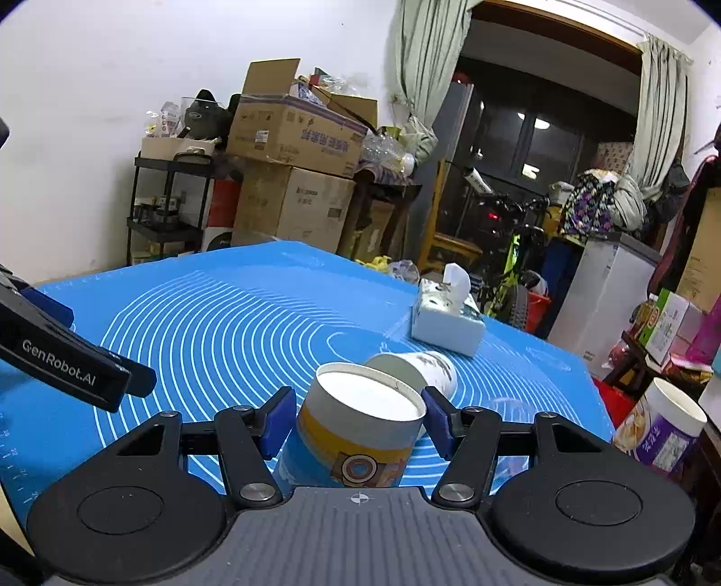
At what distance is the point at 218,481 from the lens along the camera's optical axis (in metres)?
0.165

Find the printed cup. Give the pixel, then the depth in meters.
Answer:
(356, 440), 0.107 meters

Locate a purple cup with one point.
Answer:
[663,428]

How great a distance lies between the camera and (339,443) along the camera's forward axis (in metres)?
0.108

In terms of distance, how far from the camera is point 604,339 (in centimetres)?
117.2

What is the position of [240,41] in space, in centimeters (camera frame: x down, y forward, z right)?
(-124.6, 106.5, -53.1)

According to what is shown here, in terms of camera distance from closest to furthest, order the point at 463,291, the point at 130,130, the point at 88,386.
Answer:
the point at 88,386 → the point at 463,291 → the point at 130,130

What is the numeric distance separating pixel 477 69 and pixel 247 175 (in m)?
2.873

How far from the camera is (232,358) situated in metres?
0.282

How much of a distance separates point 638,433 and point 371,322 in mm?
337

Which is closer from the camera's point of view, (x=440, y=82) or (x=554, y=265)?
(x=440, y=82)

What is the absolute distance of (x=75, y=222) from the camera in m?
0.913

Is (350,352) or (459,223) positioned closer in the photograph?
(350,352)

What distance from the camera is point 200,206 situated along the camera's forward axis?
1099 mm

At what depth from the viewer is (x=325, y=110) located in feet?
3.229

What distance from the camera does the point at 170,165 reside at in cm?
89.0

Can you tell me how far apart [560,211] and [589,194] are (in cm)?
29.8

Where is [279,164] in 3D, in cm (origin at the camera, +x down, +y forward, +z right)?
(-51.1, 101.9, -26.4)

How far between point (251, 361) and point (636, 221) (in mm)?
2037
